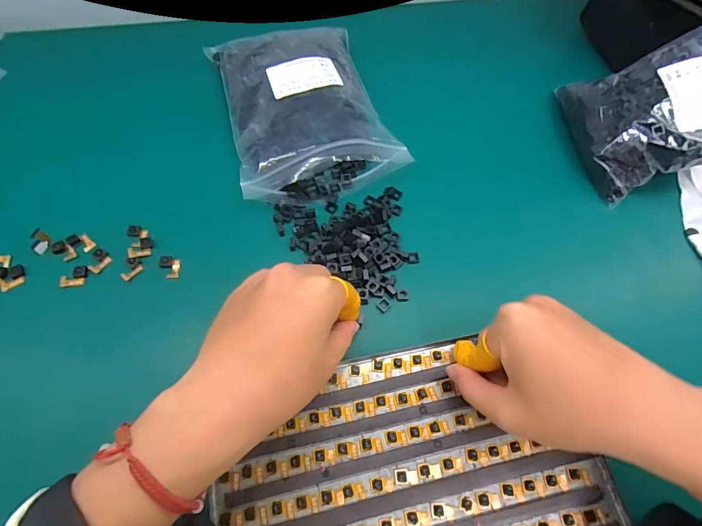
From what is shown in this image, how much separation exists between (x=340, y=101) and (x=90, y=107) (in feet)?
1.024

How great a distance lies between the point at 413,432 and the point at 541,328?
114mm

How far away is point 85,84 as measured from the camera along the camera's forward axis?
468mm

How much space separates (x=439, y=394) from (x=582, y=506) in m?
0.109

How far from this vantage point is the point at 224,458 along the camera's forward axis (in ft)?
0.640

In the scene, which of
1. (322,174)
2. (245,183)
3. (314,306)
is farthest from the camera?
(322,174)

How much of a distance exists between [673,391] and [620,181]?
0.746 feet

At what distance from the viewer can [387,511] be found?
258mm

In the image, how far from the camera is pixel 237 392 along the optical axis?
0.674 feet

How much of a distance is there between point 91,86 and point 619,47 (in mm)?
569

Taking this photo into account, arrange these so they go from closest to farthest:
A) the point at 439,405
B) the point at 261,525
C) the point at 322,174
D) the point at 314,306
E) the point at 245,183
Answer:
the point at 314,306, the point at 261,525, the point at 439,405, the point at 245,183, the point at 322,174

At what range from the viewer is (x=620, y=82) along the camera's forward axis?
1.199ft

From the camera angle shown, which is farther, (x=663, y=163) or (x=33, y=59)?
(x=33, y=59)

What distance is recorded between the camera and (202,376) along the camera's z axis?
21.2 centimetres

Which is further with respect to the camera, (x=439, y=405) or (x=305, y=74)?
(x=305, y=74)

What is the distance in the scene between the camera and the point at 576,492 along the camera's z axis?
26.8cm

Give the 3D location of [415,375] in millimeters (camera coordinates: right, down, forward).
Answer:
(46, 80, 297)

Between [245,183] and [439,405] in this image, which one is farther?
[245,183]

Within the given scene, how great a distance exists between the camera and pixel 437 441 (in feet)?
0.907

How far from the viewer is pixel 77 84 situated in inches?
18.16

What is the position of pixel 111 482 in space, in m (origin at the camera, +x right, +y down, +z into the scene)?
(-0.103, 0.094, 0.181)

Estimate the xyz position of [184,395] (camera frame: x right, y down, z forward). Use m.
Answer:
(-0.081, 0.065, 0.206)

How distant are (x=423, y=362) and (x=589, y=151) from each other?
0.247m
